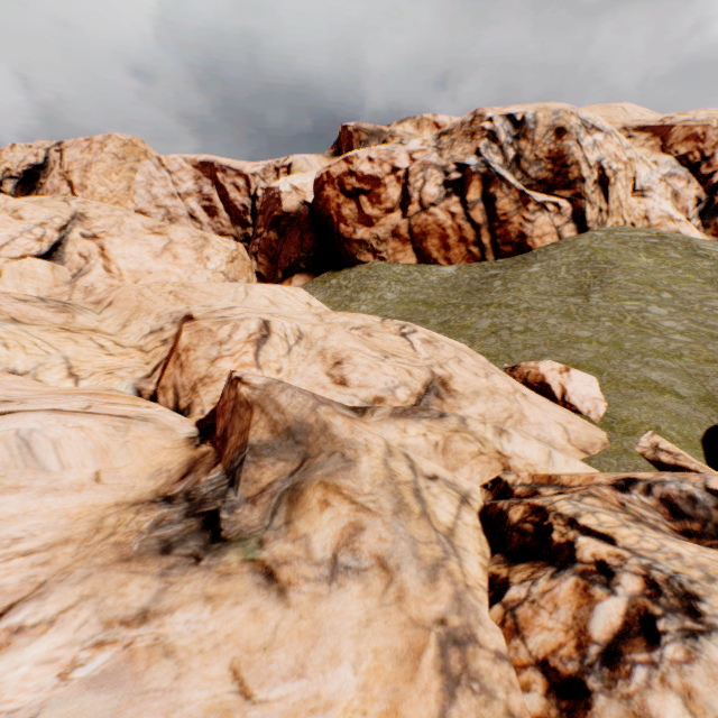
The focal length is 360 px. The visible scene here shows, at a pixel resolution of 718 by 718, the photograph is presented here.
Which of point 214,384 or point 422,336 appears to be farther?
point 422,336

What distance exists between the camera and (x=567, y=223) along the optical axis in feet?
109

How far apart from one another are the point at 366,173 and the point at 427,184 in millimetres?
6297

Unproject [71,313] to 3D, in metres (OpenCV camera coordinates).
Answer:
(-13.93, -2.20, 17.38)

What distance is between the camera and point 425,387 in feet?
37.3

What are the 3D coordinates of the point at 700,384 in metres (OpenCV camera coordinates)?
(12.21, 0.90, 12.84)

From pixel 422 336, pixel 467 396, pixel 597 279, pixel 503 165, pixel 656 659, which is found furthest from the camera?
pixel 503 165

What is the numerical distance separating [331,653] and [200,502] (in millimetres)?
3728

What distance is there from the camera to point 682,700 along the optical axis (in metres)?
2.72

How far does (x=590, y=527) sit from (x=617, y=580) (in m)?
0.92

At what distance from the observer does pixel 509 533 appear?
544 cm

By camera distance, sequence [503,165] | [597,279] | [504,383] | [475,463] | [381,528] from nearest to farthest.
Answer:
[381,528], [475,463], [504,383], [597,279], [503,165]

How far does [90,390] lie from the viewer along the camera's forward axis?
10.6 metres

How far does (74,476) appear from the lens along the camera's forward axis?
700 cm

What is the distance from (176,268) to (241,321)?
17.7 meters

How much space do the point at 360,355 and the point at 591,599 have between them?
8444 millimetres

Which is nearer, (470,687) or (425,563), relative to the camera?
(470,687)

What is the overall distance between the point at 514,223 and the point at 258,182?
37.3m

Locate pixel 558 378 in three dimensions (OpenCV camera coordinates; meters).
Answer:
(7.41, 0.73, 13.35)

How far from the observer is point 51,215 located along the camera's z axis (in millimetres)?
24000

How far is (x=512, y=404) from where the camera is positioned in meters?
11.2

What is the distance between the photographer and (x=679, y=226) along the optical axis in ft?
130

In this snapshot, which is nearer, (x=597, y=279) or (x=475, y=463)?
(x=475, y=463)
